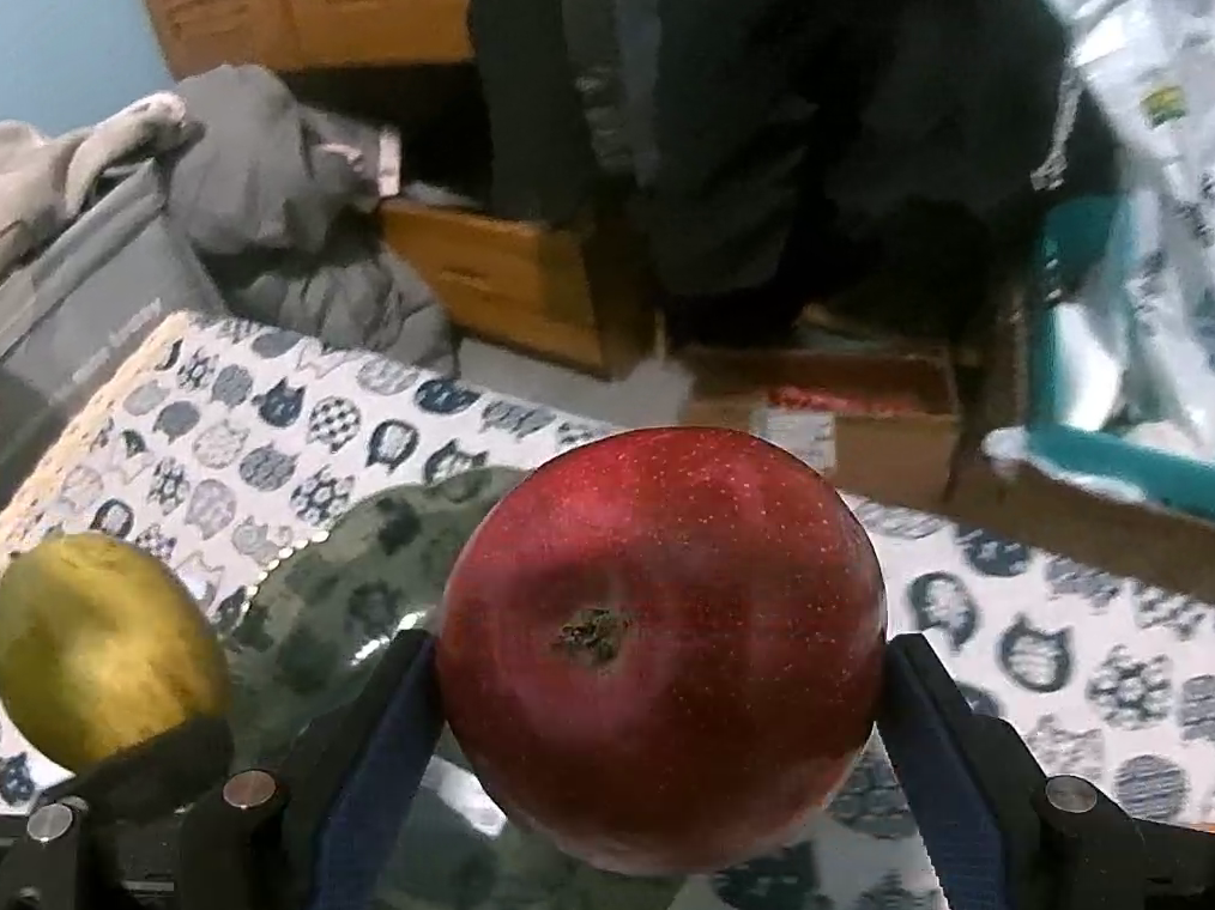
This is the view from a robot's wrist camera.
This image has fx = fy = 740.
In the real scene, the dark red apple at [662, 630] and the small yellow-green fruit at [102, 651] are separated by 13 cm, point to point.
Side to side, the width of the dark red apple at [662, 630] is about 6 cm.
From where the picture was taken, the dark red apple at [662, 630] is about 9 cm away.
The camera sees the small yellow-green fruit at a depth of 13 cm.
